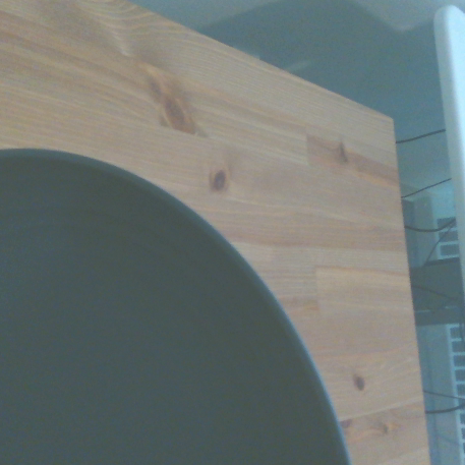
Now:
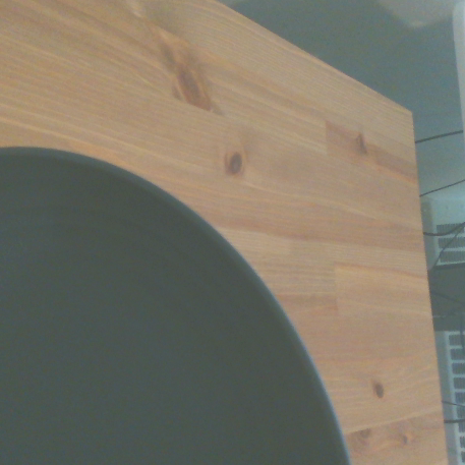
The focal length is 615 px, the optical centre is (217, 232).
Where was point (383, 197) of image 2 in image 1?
[363, 202]
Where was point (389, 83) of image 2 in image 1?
[381, 82]
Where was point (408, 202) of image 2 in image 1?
[389, 206]
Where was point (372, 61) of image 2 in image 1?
[363, 61]
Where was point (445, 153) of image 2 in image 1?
[439, 146]
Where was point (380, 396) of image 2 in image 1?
[360, 388]
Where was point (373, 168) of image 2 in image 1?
[354, 175]
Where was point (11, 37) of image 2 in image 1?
[12, 84]
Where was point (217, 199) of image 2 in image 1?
[202, 215]
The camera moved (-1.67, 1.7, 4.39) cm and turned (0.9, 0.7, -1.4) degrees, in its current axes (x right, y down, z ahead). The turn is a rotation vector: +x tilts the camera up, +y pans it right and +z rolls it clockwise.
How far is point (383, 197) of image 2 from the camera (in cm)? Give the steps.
Same point in image 1: (363, 202)
Lens distortion: small
Corrected for the turn = (363, 202) rotated by (-0.9, -0.7, 1.4) degrees = (356, 215)
Shift in x = 356 - 383 = -27 px
Pixels from centre = 356 - 217 = 139 px
Depth = (focal length * move right - pixels from centre * move ahead) / shift = (615 * (-1.67) - 139 * 4.39) / (-27) = (-1027.05 - 610.21) / (-27) = -1637.26 / (-27) = 60.6 cm
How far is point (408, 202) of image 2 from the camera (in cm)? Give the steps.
Same point in image 1: (389, 206)
Lens distortion: small
Corrected for the turn = (389, 206) rotated by (-0.9, -0.7, 1.4) degrees = (381, 220)
Shift in x = 381 - 408 = -27 px
Pixels from centre = 381 - 217 = 164 px
Depth = (focal length * move right - pixels from centre * move ahead) / shift = (615 * (-1.67) - 164 * 4.39) / (-27) = (-1027.05 - 719.96) / (-27) = -1747.01 / (-27) = 64.7 cm
